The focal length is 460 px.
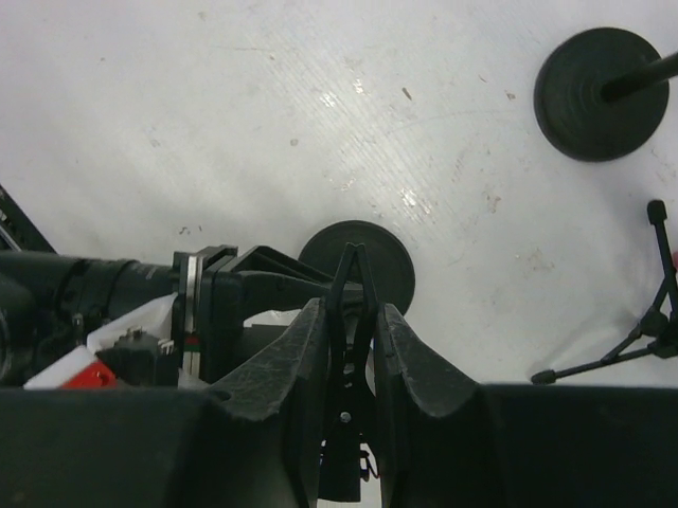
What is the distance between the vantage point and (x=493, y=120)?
408 millimetres

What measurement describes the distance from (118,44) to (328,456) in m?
0.422

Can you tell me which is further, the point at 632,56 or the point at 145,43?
the point at 145,43

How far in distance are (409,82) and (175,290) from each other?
0.956ft

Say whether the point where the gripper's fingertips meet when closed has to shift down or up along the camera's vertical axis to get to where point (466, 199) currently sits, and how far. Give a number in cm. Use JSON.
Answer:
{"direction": "up", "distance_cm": 6.8}

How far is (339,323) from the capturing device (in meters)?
0.140

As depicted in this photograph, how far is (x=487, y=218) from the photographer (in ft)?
1.367

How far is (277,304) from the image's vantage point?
23.7 cm

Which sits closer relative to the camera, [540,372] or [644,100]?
[644,100]

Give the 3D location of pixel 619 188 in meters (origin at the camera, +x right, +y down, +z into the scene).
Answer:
(0.257, -0.060, 0.408)

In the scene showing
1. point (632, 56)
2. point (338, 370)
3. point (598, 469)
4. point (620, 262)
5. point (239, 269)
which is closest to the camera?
point (598, 469)

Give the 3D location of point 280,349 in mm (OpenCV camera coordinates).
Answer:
(-13, 21, 101)

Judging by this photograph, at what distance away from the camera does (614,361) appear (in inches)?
15.16

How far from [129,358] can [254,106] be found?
1.043 feet

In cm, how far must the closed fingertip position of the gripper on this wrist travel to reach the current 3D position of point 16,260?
18.0

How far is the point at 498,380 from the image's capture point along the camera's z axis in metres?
0.432

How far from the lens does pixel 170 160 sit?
0.427 m

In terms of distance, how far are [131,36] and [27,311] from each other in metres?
0.315

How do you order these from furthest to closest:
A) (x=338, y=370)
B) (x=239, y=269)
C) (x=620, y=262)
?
(x=620, y=262) → (x=239, y=269) → (x=338, y=370)

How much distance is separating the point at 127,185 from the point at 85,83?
0.099 m

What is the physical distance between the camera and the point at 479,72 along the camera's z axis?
404 millimetres

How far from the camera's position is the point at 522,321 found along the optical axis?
0.425 m

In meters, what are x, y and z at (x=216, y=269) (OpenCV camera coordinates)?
(-0.055, 0.007, 0.211)

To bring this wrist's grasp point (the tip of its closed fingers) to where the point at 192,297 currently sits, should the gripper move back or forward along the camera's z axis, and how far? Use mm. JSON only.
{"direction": "forward", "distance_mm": 53}

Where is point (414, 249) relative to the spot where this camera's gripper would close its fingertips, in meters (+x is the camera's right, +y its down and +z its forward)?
(0.066, -0.022, 0.274)

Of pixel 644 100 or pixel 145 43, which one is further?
pixel 145 43

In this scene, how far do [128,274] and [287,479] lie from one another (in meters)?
0.197
